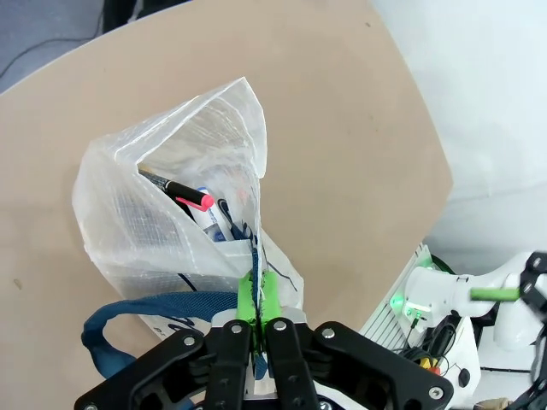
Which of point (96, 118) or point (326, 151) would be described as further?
point (326, 151)

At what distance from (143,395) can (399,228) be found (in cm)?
57.4

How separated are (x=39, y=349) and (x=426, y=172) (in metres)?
0.76

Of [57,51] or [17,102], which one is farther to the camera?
[57,51]

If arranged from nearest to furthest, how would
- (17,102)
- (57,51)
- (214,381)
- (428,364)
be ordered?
(214,381)
(17,102)
(428,364)
(57,51)

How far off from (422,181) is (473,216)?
2.819ft

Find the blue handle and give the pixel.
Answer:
(141, 320)

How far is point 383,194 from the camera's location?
54.6cm

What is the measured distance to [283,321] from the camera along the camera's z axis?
4.25 inches

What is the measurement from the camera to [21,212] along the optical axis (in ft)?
0.82

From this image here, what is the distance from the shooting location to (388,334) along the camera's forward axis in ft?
2.45

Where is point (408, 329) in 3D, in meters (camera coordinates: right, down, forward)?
(0.391, 0.345, 0.790)

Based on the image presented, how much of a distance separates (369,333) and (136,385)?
0.73m

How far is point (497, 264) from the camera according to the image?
4.211 feet

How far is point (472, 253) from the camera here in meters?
1.39

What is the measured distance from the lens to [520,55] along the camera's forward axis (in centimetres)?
64.7

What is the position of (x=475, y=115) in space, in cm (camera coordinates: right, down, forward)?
(74.0, -34.3, 92.9)

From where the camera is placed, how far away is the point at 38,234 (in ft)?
0.86
